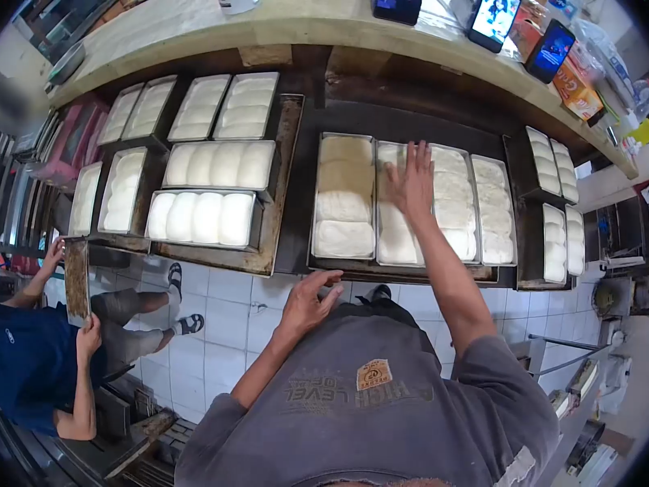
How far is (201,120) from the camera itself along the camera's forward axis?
61.2 cm

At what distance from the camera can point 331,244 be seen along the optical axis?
568mm

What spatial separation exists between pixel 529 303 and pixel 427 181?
1.872m

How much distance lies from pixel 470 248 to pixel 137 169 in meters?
0.947

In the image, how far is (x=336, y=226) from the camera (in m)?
0.574

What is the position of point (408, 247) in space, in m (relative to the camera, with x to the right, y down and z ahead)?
(0.200, 0.009, 0.570)

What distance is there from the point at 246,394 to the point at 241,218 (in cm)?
39.6

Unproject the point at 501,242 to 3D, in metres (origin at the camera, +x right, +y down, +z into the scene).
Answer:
(0.503, -0.002, 0.575)

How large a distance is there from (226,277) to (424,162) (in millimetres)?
1364

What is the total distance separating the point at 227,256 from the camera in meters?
0.698

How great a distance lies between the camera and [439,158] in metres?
0.604

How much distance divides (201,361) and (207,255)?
46.39 inches

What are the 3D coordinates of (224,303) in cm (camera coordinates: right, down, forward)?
(-63.6, 38.2, 146.6)

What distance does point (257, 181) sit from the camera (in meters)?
0.586

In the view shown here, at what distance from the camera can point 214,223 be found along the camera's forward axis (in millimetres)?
576

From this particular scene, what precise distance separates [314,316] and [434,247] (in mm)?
264

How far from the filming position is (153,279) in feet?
4.757

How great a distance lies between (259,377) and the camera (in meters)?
0.409
